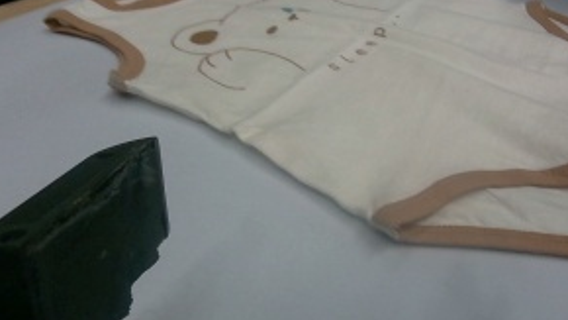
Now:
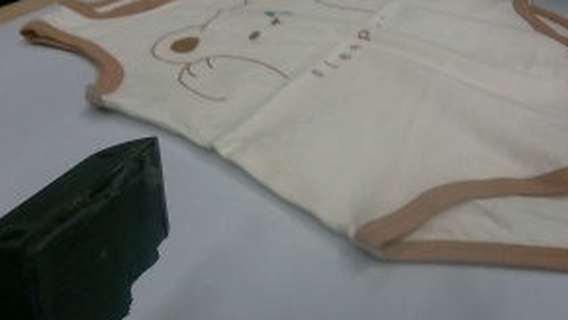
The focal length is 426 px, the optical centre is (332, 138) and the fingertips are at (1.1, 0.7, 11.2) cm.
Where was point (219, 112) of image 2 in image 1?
[239, 100]
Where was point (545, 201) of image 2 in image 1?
[558, 192]
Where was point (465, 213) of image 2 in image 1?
[479, 200]
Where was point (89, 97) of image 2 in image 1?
[111, 82]
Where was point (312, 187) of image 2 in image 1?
[330, 172]
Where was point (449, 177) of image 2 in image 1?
[464, 167]
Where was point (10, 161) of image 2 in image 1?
[34, 141]
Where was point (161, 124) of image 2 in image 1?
[182, 110]
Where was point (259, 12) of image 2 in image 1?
[276, 8]
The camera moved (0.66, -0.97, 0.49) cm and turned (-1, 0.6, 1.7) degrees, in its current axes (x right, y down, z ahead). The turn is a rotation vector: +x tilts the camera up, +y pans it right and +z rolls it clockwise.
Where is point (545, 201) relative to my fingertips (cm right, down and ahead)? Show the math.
Match in image 1: (558, 192)
Lens distortion: small
Without the rotation = (558, 192) rotated by (1, -0.6, -1.7) degrees = (553, 178)
Shift in y = 178 - 201 = -23 px
Pixels from centre = 178 - 138 = 40 px
Depth = (focal length * move down - pixels from centre * move ahead) / shift = (426 * (-0.97) - 40 * 0.49) / (-23) = (-413.22 - 19.6) / (-23) = -432.82 / (-23) = 18.8 cm
Right of the camera = (x - centre x) * depth / focal length = (545 - 332) * 18.8 / 426 = 9.4 cm
Down from the camera = (y - centre y) * depth / focal length = (201 - 138) * 18.8 / 426 = 2.8 cm
From the fingertips = (right, down, depth) - fingertips = (9.4, 2.8, 18.8) - (1.1, 0.7, 11.2) = (8.3, 2.1, 7.6) cm
Would closing now pinch that exact spot? no
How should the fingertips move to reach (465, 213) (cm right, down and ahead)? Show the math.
Match in image 1: (479, 200)
Lens distortion: small
Without the rotation = (479, 200) rotated by (1, -0.6, -1.7) degrees = (475, 188)
Shift in y = 188 - 213 = -25 px
Pixels from centre = 188 - 138 = 50 px
Depth = (focal length * move down - pixels from centre * move ahead) / shift = (426 * (-0.97) - 50 * 0.49) / (-25) = (-413.22 - 24.5) / (-25) = -437.72 / (-25) = 17.5 cm
Right of the camera = (x - centre x) * depth / focal length = (465 - 332) * 17.5 / 426 = 5.5 cm
Down from the camera = (y - centre y) * depth / focal length = (213 - 138) * 17.5 / 426 = 3.1 cm
From the fingertips = (right, down, depth) - fingertips = (5.5, 3.1, 17.5) - (1.1, 0.7, 11.2) = (4.4, 2.4, 6.3) cm
Would closing now pinch that exact spot? no
